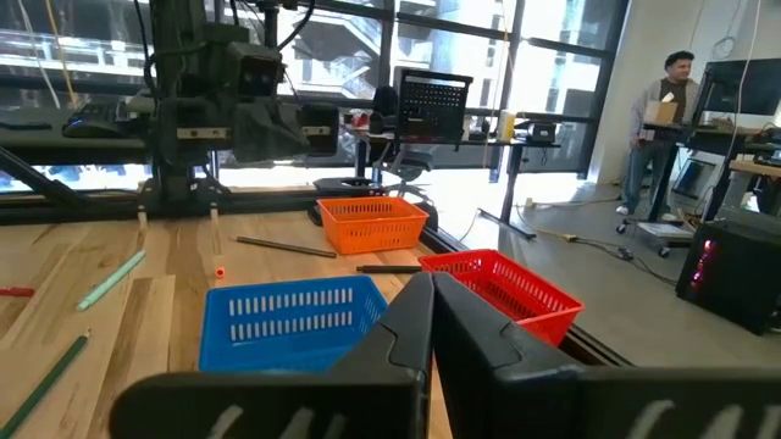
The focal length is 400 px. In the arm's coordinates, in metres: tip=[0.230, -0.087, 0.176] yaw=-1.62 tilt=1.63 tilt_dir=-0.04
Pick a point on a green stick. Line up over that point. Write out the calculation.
Green stick: pixel (26, 409)
Spot straight below the gripper: below the picture
Error right in the picture ~ -0.255 m
Error up in the picture ~ 0.126 m
Picture right, in the arm's axes = (cos(yaw), sin(yaw)) = (cos(-1.62), sin(-1.62)) = (-0.049, -0.999)
Picture up, in the arm's axes = (-sin(yaw), cos(yaw)) = (0.999, -0.049)
Move = error right * picture right + error up * picture up = -0.255 * (-0.049, -0.999) + 0.126 * (0.999, -0.049) = (0.138, 0.249) m
Target = tip + move = (0.230, -0.087) + (0.138, 0.249) = (0.368, 0.162) m
Length of the move = sqrt(0.138**2 + 0.249**2) = 0.285 m
Lined up before moving (within 0.02 m)? 0.285 >= 0.02, so no
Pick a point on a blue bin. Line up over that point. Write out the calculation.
Blue bin: pixel (283, 327)
Spot straight below the gripper: below the picture
Error right in the picture ~ -0.102 m
Error up in the picture ~ 0.228 m
Picture right, in the arm's axes = (cos(yaw), sin(yaw)) = (cos(-1.62), sin(-1.62)) = (-0.049, -0.999)
Picture up, in the arm's axes = (-sin(yaw), cos(yaw)) = (0.999, -0.049)
Move = error right * picture right + error up * picture up = -0.102 * (-0.049, -0.999) + 0.228 * (0.999, -0.049) = (0.233, 0.091) m
Target = tip + move = (0.230, -0.087) + (0.233, 0.091) = (0.463, 0.004) m
Length of the move = sqrt(0.233**2 + 0.091**2) = 0.250 m
Lined up before moving (within 0.02 m)? 0.250 >= 0.02, so no
